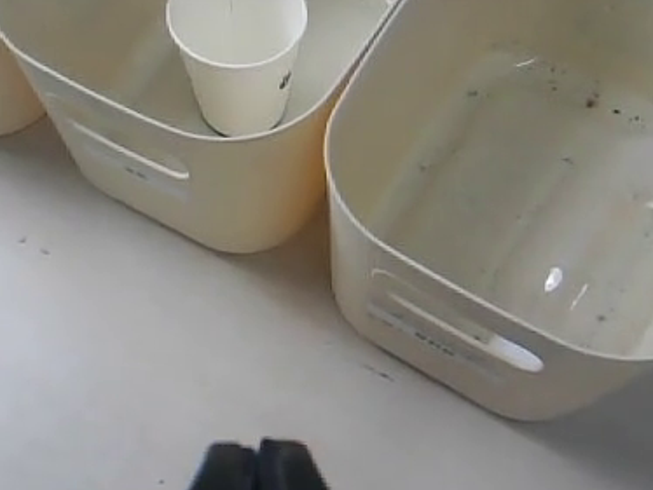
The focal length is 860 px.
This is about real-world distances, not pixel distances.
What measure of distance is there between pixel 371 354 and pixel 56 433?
175mm

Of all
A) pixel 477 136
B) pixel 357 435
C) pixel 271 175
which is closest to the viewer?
pixel 271 175

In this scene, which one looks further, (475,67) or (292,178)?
(475,67)

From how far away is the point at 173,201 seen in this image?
446 mm

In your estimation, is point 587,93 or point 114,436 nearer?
point 114,436

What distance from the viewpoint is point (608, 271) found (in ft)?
1.627

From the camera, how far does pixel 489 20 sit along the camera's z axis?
1.667 feet

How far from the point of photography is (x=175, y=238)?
50.0 cm

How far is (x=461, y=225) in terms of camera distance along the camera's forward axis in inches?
19.98

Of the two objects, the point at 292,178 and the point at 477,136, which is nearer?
the point at 292,178

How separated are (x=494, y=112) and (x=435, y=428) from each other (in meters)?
0.203

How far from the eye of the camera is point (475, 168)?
0.526 m

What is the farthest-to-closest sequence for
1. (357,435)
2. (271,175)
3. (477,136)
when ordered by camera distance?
(477,136)
(357,435)
(271,175)

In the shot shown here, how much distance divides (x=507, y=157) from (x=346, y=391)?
0.176m

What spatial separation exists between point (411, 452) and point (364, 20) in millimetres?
284

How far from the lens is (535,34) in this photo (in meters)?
0.538

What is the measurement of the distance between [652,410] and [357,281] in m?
0.180

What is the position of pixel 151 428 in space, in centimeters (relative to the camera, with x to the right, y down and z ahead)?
(-9.4, 9.8, 45.1)

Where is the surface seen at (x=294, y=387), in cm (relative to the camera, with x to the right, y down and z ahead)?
(-1.7, 7.8, 46.4)

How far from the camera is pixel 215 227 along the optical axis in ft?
1.482

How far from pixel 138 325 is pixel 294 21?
18.8 centimetres

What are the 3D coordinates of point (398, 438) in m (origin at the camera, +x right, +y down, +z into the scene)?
(0.038, 0.102, 0.453)

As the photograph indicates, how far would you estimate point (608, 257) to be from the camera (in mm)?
500
